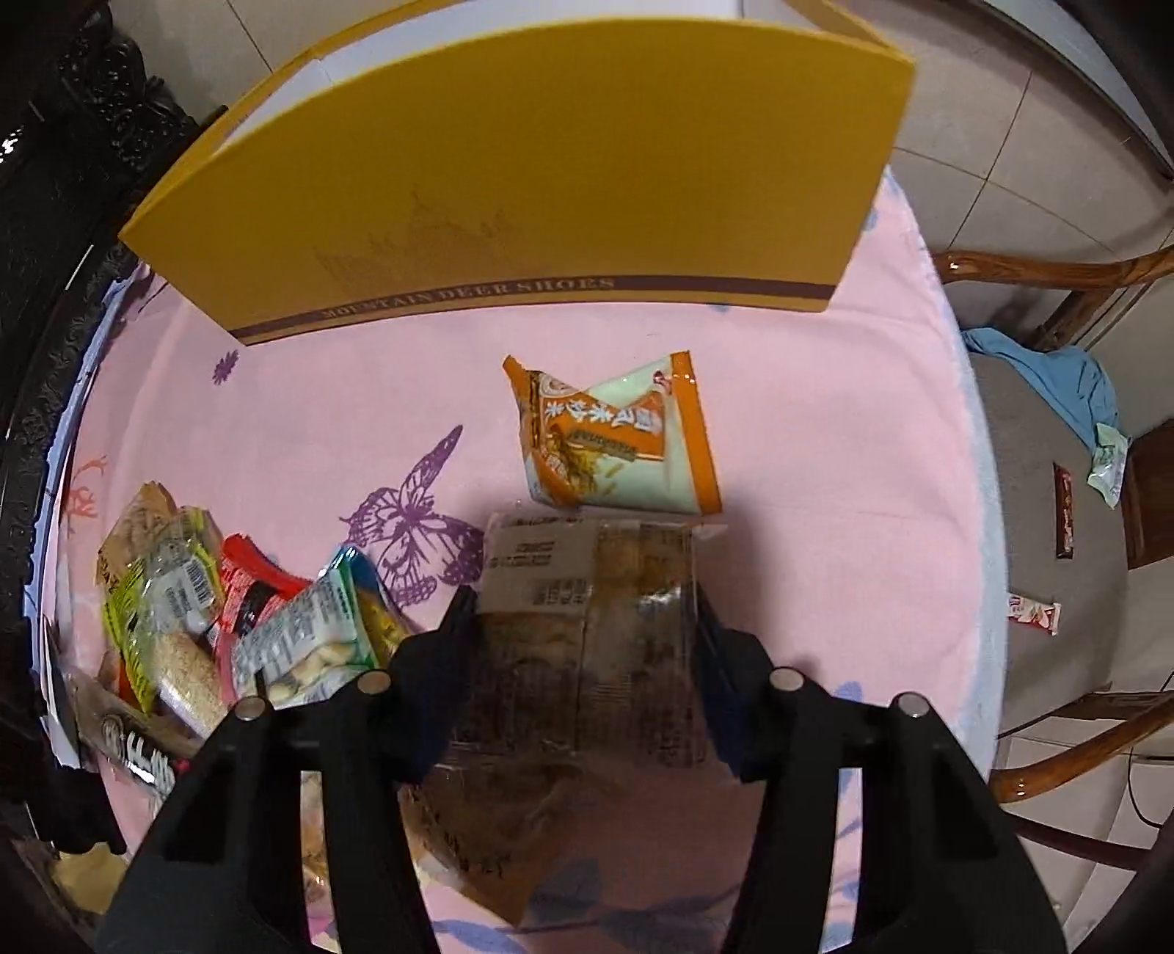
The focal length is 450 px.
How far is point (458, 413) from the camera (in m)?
0.18
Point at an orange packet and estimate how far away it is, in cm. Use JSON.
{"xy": [625, 442], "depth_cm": 13.7}
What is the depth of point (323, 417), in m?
0.19
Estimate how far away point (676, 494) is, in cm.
14.8
